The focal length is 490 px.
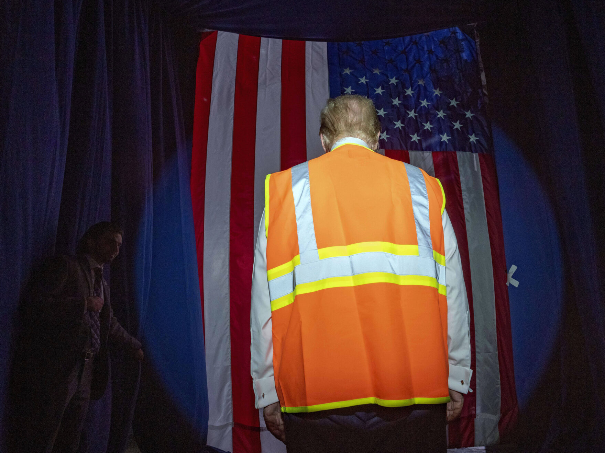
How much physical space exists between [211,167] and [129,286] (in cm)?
103

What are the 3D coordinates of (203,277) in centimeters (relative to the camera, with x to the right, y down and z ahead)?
(-61, 32, 315)

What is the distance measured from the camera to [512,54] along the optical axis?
312 centimetres

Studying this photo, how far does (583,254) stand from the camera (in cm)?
223

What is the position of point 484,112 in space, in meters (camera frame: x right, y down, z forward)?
(1.31, -0.82, 3.42)

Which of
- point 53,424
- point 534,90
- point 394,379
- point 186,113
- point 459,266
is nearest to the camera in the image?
point 394,379

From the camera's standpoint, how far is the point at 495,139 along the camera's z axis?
3194 mm

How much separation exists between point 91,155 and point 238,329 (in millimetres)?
1436

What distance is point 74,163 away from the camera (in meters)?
2.12

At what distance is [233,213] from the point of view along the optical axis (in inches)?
127

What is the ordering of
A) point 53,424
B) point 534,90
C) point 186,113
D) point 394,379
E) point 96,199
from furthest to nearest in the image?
point 186,113 → point 534,90 → point 96,199 → point 53,424 → point 394,379

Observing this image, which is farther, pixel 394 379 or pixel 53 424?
pixel 53 424

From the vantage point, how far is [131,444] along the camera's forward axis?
3.76 metres

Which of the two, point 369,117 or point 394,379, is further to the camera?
point 369,117

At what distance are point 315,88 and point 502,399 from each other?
95.8 inches

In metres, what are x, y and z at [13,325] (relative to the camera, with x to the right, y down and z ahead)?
(-0.91, 0.32, 1.66)

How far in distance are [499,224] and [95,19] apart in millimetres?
2629

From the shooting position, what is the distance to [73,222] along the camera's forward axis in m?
2.07

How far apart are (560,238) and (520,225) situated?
0.41 meters

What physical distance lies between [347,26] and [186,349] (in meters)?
2.03

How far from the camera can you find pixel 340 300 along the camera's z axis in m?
1.12

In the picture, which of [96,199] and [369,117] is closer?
[369,117]

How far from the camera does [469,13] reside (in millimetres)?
2835
